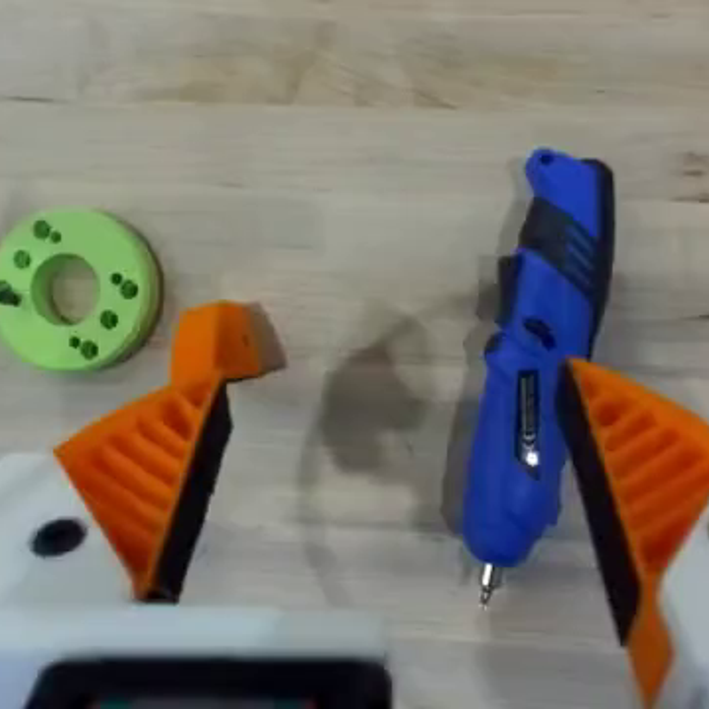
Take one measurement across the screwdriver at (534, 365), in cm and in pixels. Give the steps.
Actual size ≈ 21.9 cm
Edges: (482, 597), (580, 161)
Size in pixels = √((580 − 482)² + (597 − 161)²) = 447 px
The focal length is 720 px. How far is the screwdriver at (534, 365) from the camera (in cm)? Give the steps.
Depth = focal length × actual size / size in pixels = 720 × 21.9 / 447 = 35.3 cm
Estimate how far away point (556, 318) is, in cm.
34.0
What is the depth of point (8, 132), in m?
0.402
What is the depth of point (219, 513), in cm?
39.2
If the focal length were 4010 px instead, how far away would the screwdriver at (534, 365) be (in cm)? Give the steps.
Depth = focal length × actual size / size in pixels = 4010 × 21.9 / 447 = 196.5 cm
